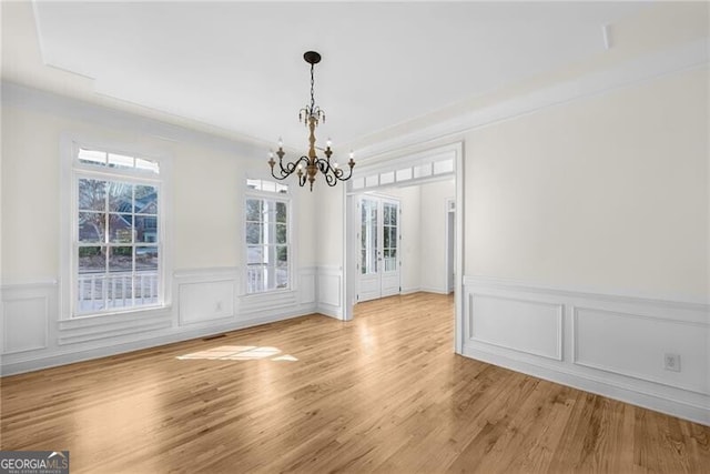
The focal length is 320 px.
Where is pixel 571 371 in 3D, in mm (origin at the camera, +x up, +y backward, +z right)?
(-1247, -2932, 2014)

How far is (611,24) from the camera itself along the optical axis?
217 centimetres

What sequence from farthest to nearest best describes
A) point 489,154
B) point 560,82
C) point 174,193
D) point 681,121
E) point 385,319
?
point 385,319 → point 174,193 → point 489,154 → point 560,82 → point 681,121

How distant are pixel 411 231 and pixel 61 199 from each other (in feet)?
21.4

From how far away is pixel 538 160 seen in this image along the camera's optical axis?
3170 millimetres

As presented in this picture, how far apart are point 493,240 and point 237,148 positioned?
12.5ft

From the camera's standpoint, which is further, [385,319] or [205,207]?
[385,319]

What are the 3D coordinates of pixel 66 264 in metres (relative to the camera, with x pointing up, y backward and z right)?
(-0.30, -3.41, -3.12)

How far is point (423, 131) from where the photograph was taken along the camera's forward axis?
13.5 feet

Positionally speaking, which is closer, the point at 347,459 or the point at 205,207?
the point at 347,459

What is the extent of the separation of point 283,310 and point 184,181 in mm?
2515

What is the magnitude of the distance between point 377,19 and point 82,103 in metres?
3.48

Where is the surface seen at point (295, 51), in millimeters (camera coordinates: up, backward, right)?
(1454, -2477, -466)

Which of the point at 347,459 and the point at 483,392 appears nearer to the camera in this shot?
the point at 347,459

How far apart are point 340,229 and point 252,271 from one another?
5.21 feet

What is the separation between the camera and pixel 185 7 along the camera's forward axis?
2029 mm

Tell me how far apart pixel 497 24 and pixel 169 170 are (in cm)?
398

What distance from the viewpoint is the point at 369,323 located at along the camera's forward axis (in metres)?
5.14

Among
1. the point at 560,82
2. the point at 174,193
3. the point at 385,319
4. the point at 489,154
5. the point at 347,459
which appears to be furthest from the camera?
the point at 385,319

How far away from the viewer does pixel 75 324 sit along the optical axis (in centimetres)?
345

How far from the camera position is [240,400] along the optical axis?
2668 mm

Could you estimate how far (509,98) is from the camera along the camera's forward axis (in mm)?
3256

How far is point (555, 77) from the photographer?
9.37 feet
